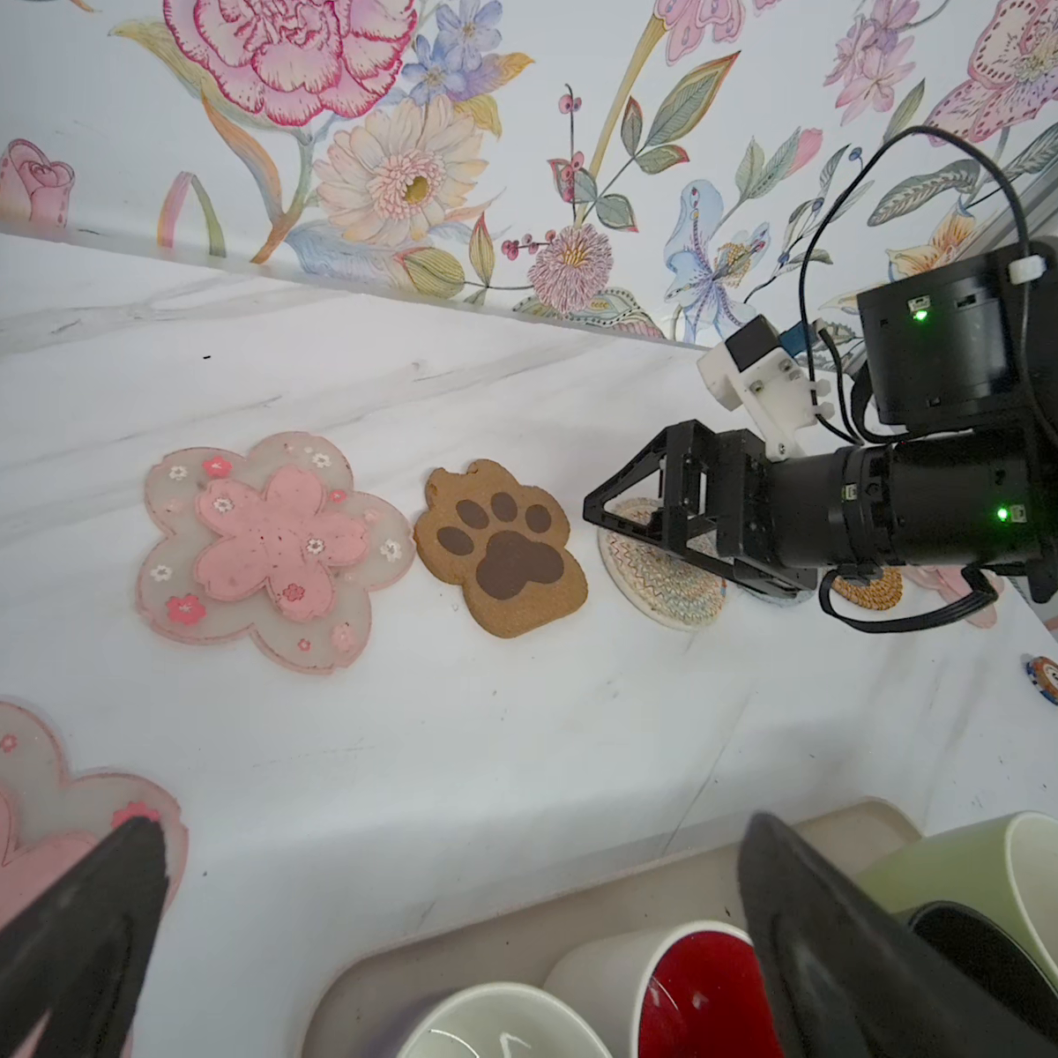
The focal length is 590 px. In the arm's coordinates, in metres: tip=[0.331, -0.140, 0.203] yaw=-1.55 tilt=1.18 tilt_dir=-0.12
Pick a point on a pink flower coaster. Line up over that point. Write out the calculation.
Pink flower coaster: pixel (276, 553)
Where the gripper would land: (290, 969)
Offset right in the picture ≈ -0.037 m
Offset up in the picture ≈ 0.178 m
Picture right, in the arm's axes = (cos(yaw), sin(yaw)) = (cos(-1.55), sin(-1.55)) = (0.021, -1.000)
Picture up, in the arm's axes = (-sin(yaw), cos(yaw)) = (1.000, 0.021)
Move = offset right × picture right + offset up × picture up = -0.037 × (0.021, -1.000) + 0.178 × (1.000, 0.021) = (0.177, 0.041) m
New position = tip + move = (0.331, -0.140) + (0.177, 0.041) = (0.508, -0.099) m
Length of the move = √(0.177² + 0.041²) = 0.182 m
Already lined up (within 0.02 m)? 0.182 ≥ 0.02, so no
